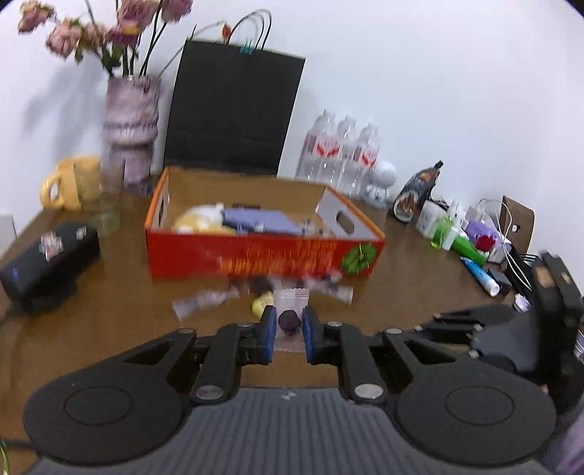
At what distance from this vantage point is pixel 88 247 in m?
0.277

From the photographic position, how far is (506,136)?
0.784 m

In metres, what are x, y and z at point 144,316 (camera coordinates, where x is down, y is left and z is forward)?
(0.075, 0.155, 0.254)

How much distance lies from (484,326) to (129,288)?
0.378 metres

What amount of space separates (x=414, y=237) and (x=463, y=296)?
222mm

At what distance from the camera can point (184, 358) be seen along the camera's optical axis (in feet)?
0.253

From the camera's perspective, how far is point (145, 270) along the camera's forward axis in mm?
316

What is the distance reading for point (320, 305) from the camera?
34.3cm

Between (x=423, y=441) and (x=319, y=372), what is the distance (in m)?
0.232

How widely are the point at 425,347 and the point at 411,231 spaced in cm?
64.7

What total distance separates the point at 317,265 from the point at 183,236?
0.180m

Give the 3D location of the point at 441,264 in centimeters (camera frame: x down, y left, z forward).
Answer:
(4.0, -33.6, 54.0)

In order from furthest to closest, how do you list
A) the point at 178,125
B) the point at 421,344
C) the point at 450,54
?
1. the point at 450,54
2. the point at 178,125
3. the point at 421,344

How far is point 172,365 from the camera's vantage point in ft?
0.224

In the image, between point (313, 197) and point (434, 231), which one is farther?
point (434, 231)

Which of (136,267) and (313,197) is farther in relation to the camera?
(313,197)

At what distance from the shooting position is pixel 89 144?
0.527 m

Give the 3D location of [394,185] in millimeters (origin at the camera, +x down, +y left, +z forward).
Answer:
(-192, -329, 803)

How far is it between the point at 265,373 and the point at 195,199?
1.197 feet

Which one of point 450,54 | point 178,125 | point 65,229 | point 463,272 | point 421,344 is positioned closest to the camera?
point 421,344

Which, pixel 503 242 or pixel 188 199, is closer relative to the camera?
pixel 188 199

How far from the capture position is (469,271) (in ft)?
1.799

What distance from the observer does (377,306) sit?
1.200 feet
